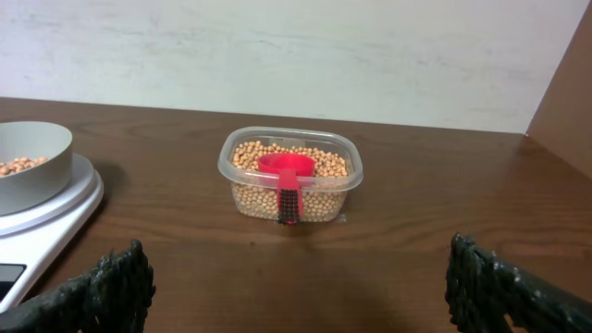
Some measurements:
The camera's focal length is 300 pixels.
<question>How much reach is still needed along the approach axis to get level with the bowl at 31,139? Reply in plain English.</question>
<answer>To be level with the bowl at 31,139, the gripper must still advance 9.3 in.</answer>
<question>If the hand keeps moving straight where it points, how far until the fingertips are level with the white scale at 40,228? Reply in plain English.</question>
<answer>The approach-axis offset between the TCP and the white scale at 40,228 is 6.2 in.</answer>
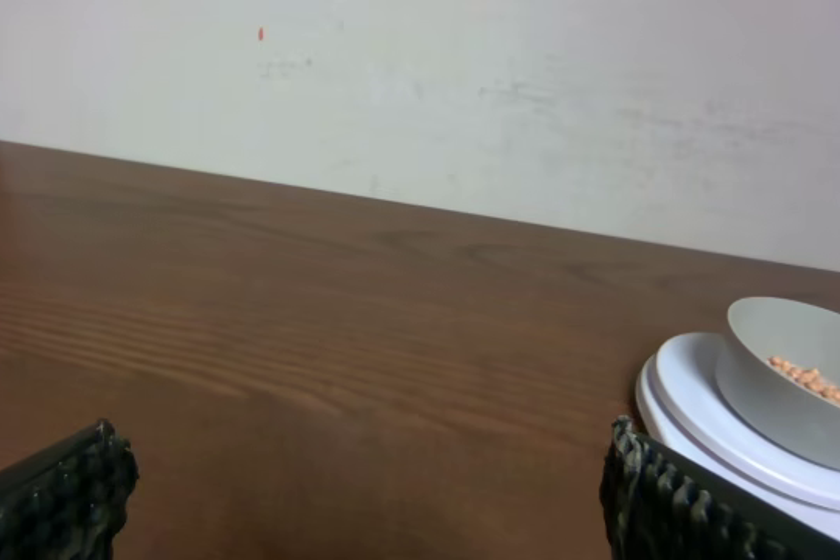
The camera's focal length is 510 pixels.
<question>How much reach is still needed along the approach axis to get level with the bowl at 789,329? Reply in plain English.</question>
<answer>To be level with the bowl at 789,329, the gripper must still advance 8.6 in.</answer>
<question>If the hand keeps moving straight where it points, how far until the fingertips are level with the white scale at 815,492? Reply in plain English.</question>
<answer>The approach-axis offset between the TCP and the white scale at 815,492 is 4.6 in.</answer>
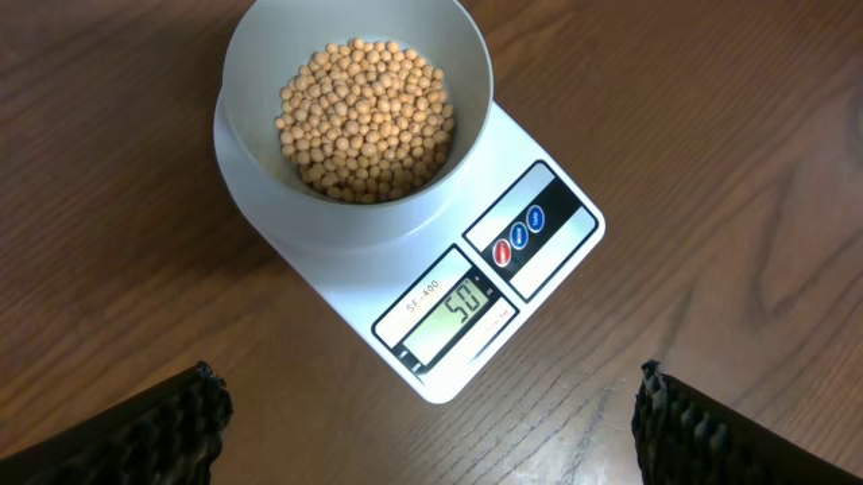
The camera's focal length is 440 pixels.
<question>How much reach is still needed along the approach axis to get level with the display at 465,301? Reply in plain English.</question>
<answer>To be level with the display at 465,301, the gripper must still advance 5.4 in.</answer>
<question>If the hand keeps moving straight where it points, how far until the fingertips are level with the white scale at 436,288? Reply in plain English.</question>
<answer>The approach-axis offset between the TCP and the white scale at 436,288 is 5.5 in.</answer>
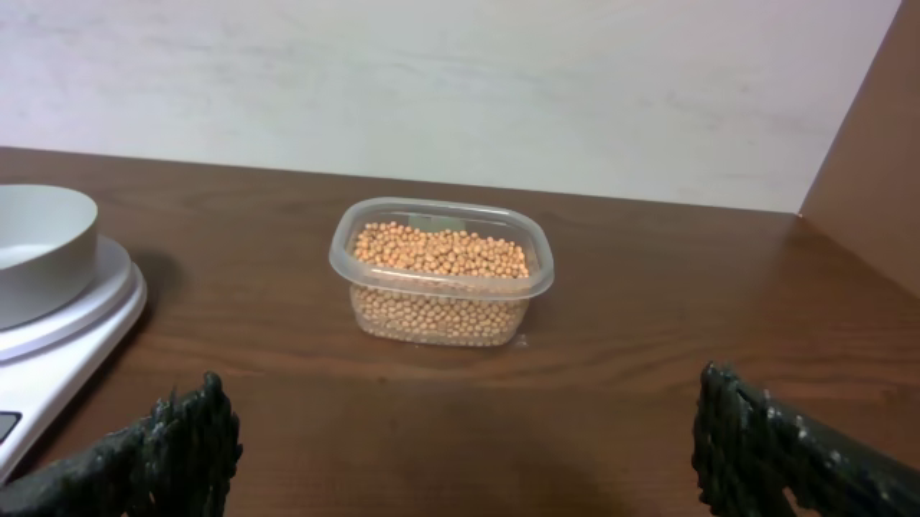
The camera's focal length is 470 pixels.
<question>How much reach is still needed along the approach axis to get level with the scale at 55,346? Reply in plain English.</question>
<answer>To be level with the scale at 55,346, the gripper must still advance 6.2 in.</answer>
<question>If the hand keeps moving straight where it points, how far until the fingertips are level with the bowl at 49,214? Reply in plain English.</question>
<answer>The approach-axis offset between the TCP and the bowl at 49,214 is 8.9 in.</answer>
